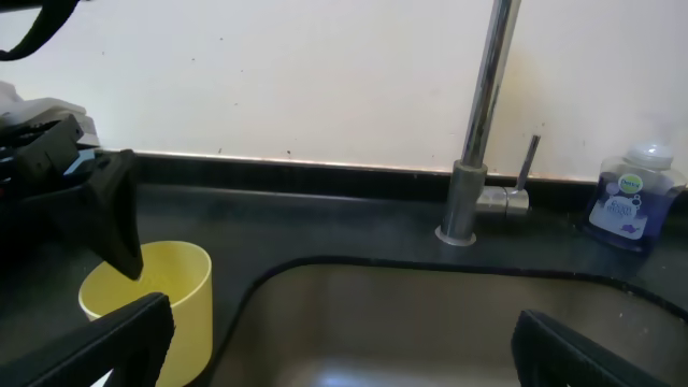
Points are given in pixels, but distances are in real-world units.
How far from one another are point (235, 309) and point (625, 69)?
1.714 feet

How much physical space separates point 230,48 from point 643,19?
1.609ft

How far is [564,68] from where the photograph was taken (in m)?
0.43

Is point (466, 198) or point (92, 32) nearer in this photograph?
point (466, 198)

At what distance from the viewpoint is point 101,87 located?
47.5 cm

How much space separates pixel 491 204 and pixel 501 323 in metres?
0.14

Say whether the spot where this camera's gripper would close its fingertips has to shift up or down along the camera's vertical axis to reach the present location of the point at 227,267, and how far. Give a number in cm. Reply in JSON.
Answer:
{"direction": "down", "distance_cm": 3.8}

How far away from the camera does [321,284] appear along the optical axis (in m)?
0.40

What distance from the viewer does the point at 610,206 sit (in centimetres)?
41.9

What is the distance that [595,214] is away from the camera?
43.8 cm

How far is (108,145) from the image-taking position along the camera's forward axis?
51.2cm

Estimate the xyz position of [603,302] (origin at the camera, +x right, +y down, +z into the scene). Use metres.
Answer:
(0.285, 0.116, 0.381)

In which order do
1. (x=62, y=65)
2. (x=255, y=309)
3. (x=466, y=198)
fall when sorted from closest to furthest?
(x=255, y=309) → (x=466, y=198) → (x=62, y=65)

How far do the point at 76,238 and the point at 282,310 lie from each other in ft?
0.80

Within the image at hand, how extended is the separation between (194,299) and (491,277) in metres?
0.31

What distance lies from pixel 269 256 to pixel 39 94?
414mm

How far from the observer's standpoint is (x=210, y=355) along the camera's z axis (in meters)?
0.26

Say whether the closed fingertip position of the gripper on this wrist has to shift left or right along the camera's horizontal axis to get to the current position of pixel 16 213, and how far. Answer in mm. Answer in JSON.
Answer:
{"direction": "left", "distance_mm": 149}

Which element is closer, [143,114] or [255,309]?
[255,309]

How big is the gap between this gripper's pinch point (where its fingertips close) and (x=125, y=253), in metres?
0.16

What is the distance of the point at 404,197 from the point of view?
50.0 cm

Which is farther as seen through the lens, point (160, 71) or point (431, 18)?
point (160, 71)

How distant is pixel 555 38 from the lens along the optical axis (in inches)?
16.43

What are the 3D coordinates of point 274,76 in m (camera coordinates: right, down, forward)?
(-0.087, -0.155, 0.454)

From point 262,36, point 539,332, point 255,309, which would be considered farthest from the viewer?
point 262,36

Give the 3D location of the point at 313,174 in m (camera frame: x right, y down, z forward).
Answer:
(-0.041, -0.031, 0.495)

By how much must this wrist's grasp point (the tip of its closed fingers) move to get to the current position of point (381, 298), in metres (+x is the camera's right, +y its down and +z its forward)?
(0.044, 0.083, 0.310)
